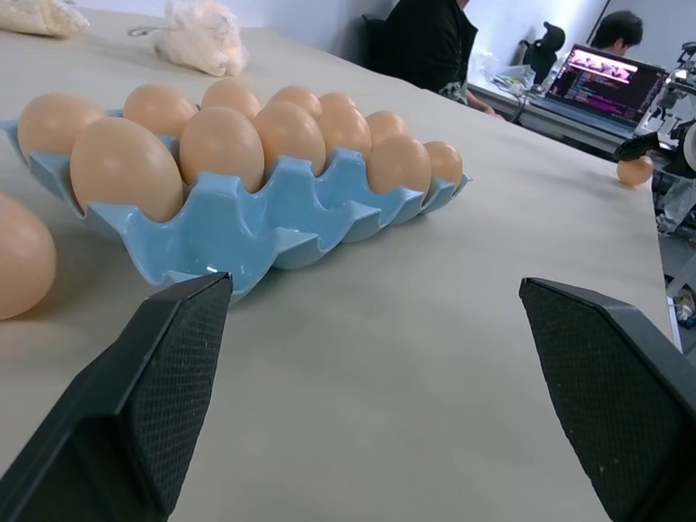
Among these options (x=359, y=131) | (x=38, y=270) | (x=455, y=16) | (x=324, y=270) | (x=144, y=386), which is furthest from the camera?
(x=455, y=16)

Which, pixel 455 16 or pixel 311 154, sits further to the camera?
pixel 455 16

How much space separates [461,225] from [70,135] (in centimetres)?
24.0

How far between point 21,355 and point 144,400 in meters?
0.100

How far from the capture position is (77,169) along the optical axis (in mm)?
164

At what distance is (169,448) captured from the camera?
0.068 meters

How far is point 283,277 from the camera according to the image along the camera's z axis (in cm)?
20.2

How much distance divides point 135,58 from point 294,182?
0.389 metres

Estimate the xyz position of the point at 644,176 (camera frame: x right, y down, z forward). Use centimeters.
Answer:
(40.2, -11.5, 56.4)

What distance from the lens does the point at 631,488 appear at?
0.065 metres

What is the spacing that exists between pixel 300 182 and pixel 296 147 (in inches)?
0.98

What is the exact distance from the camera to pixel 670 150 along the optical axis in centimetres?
52.1

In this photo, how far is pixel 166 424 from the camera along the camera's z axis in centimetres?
6.7

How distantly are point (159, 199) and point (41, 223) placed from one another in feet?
0.135

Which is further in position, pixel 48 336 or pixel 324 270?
pixel 324 270

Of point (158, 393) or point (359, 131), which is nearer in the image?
point (158, 393)

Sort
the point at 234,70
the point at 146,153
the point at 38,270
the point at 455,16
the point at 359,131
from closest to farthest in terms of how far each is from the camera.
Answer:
the point at 38,270 → the point at 146,153 → the point at 359,131 → the point at 234,70 → the point at 455,16

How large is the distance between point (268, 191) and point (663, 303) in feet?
0.912

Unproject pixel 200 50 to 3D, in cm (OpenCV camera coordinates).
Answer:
(-15.4, -22.9, 45.9)

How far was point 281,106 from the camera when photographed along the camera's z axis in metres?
0.237

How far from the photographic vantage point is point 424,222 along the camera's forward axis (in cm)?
29.8

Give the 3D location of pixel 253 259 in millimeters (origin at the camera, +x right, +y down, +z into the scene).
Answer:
(-35, -1, 169)

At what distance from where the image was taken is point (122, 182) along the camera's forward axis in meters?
0.162
